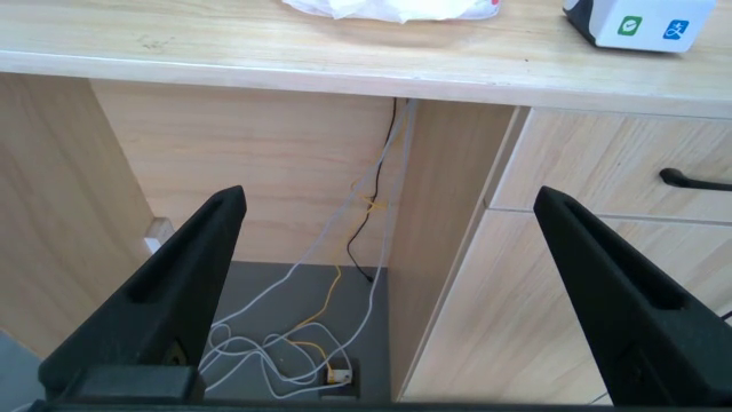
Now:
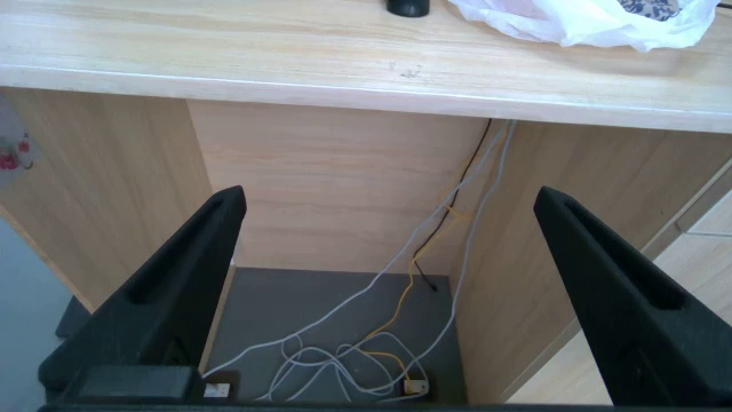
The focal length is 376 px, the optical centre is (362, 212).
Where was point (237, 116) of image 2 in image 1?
[145, 105]
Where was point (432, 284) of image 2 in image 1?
[368, 276]
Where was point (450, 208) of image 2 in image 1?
[373, 199]
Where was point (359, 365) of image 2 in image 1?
[285, 355]
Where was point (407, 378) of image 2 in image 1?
[329, 367]
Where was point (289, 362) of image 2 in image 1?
[215, 351]
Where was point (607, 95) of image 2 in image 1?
[336, 62]
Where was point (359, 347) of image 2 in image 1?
[287, 337]
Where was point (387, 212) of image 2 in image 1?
[311, 202]
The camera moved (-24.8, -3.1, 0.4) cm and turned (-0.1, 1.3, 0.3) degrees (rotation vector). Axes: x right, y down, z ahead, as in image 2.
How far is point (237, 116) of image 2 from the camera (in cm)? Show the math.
Match in image 1: (145, 105)
Lens distortion: small
Corrected for the turn = (145, 105) rotated by (0.1, -1.3, -0.3) degrees = (133, 104)
Shift in x = 133 - 237 = -104 px
Pixels from centre = 133 - 362 = -229 px
Depth = (focal length * move right - pixels from centre * move ahead) / shift = (376 * (-24.8) - (-229) * 0.4) / (-104) = (-9324.8 - (-91.6)) / (-104) = -9233.2 / (-104) = 88.8 cm
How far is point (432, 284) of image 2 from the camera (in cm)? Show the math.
Match in image 1: (368, 276)
Lens distortion: small
Corrected for the turn = (368, 276) rotated by (0.1, -1.3, -0.3) degrees = (360, 275)
Shift in x = 360 - 432 = -72 px
Pixels from centre = 360 - 362 = -2 px
Depth = (focal length * move right - pixels from centre * move ahead) / shift = (376 * (-24.8) - (-2) * 0.4) / (-72) = (-9324.8 - (-0.8)) / (-72) = -9324 / (-72) = 129.5 cm
